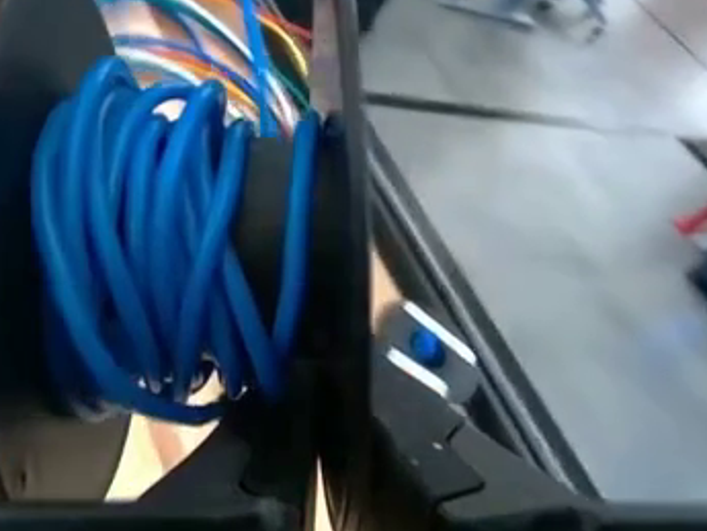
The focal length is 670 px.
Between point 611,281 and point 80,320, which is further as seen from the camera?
point 611,281

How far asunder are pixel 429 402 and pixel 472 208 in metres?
2.082

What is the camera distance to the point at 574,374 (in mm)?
1878

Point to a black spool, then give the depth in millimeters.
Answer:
[15, 242], 87 millimeters

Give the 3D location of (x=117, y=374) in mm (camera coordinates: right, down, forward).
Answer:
(-34, 16, 91)

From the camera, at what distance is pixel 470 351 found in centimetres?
40.3

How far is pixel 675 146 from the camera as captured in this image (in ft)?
10.951

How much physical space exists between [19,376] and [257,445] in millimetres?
42

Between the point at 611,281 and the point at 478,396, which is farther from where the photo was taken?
the point at 611,281

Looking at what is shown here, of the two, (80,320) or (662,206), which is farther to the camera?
(662,206)

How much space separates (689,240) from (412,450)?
2.979 m

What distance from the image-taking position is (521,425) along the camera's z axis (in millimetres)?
405

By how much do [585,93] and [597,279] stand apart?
1.314m

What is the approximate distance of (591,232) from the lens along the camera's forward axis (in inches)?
94.99

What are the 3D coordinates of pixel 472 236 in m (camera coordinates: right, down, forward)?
(0.342, -0.087, 2.030)

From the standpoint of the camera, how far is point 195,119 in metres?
0.098

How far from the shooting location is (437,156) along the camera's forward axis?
7.233 feet

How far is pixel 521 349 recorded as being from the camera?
5.995ft
